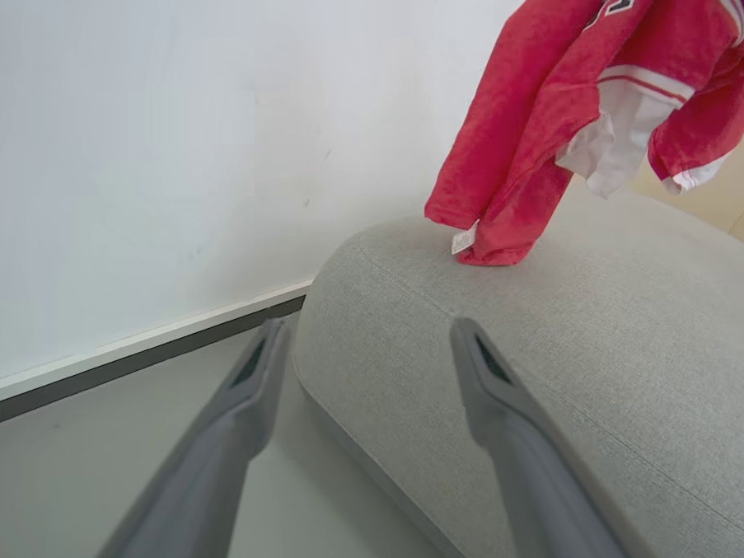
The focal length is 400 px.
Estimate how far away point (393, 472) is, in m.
0.476
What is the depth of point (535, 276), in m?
0.465
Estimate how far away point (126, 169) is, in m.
0.465
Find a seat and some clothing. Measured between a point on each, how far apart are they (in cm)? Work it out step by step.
Seat: pixel (615, 356), depth ≈ 38.4 cm
Clothing: pixel (558, 110), depth ≈ 31.8 cm
Offset in the image plane ≈ 22.5 cm
Depth offset = 38.4 − 31.8 = 6.6 cm
Total distance = √(offset in the image plane² + depth offset²) = √(22.5² + 6.6²) = 23.4 cm
